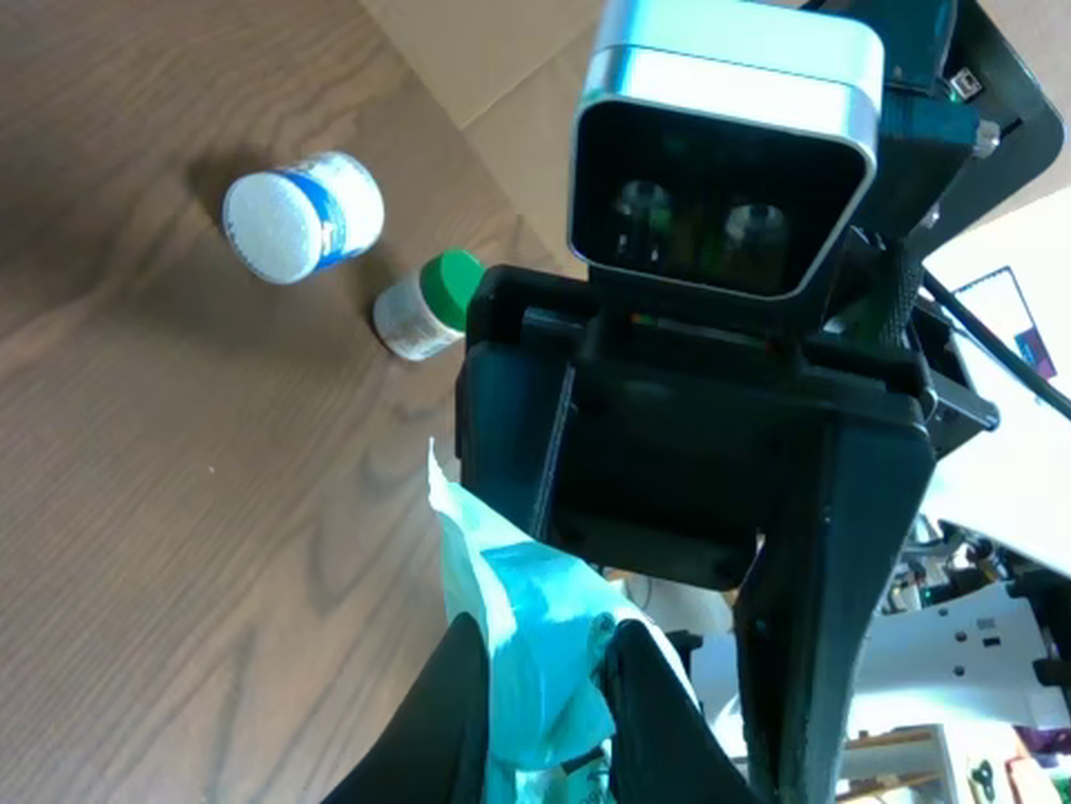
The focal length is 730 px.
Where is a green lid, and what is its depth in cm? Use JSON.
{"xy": [454, 271], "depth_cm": 57.2}
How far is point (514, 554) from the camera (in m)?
0.091
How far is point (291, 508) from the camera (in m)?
0.473
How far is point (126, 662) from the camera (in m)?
0.358
